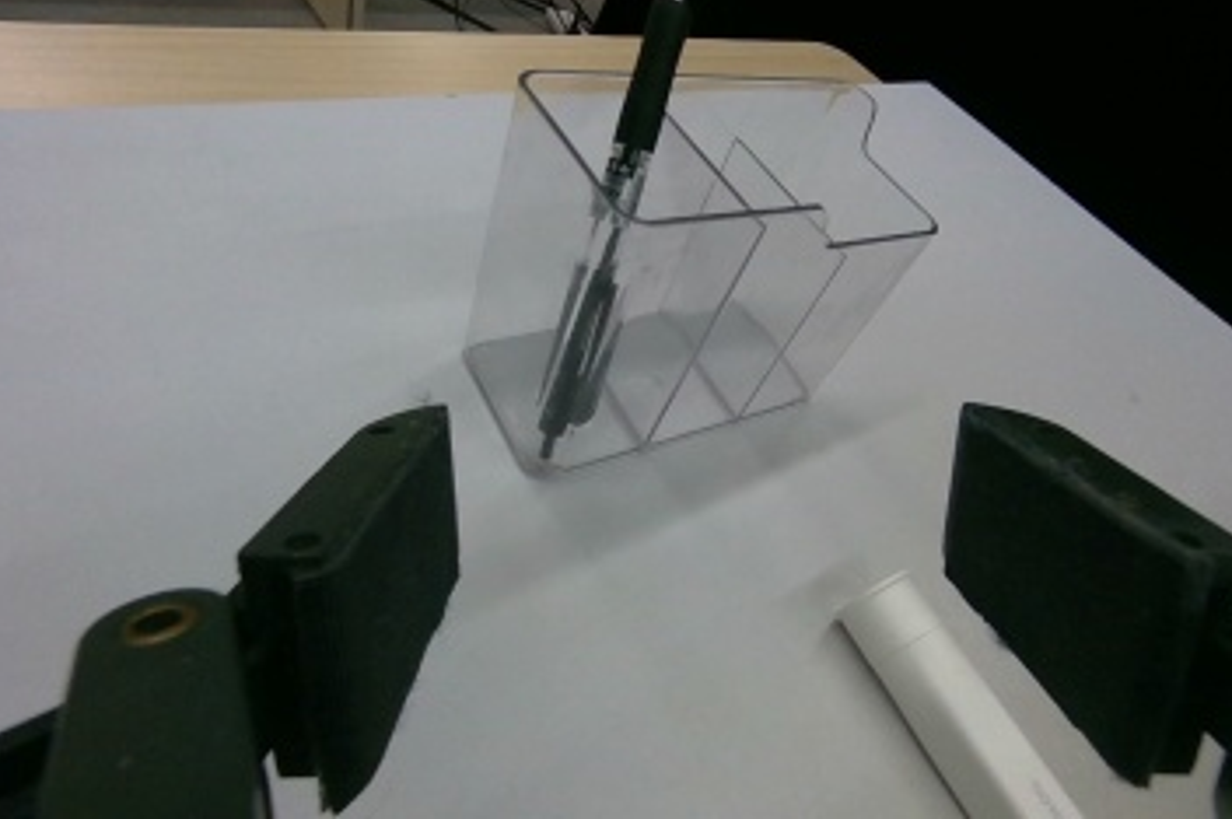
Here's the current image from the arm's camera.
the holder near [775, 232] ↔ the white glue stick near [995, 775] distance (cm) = 15.2
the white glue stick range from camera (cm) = 19.7
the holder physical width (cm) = 13.2
